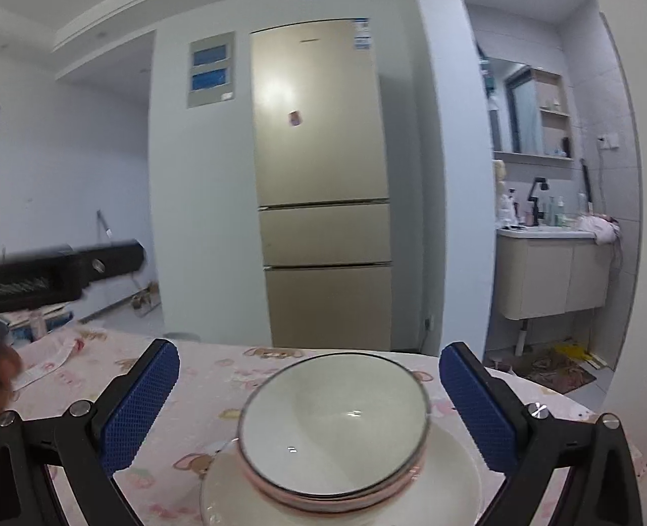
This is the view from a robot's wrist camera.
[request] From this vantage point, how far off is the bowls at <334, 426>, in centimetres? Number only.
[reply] 19.6
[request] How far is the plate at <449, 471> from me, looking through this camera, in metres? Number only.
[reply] 0.205
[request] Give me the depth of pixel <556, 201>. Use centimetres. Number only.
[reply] 148.2
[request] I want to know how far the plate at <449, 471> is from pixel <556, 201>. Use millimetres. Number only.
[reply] 1919
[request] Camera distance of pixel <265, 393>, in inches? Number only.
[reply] 8.0
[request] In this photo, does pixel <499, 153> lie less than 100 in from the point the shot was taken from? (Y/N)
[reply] Y.
